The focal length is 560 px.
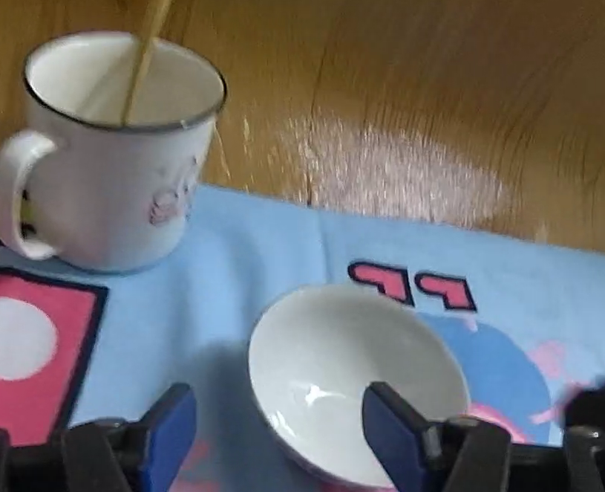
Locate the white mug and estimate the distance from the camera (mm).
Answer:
(116, 162), 200 mm

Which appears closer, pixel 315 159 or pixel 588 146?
pixel 315 159

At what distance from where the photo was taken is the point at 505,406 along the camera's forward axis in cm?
26.6

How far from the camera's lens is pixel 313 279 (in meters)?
0.290

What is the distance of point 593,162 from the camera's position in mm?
423

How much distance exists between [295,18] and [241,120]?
70mm

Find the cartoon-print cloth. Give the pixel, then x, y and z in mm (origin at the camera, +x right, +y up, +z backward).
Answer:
(260, 232), at (-23, 7, -302)

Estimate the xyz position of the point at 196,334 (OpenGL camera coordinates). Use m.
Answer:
(-0.047, -0.039, -0.239)

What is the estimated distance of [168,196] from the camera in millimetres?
228

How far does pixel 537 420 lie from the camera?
0.873ft

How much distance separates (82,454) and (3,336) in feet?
0.476

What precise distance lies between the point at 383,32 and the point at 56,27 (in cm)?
19.8

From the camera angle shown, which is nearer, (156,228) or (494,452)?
(494,452)

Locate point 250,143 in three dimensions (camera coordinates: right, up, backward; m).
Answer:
(-0.031, 0.062, -0.331)

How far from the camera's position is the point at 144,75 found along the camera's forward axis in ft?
0.808

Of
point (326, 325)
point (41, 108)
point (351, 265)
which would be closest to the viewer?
point (41, 108)

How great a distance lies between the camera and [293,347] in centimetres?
21.4

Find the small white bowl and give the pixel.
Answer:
(358, 385)

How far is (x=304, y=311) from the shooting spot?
0.220 meters

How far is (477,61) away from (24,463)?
1.153 ft
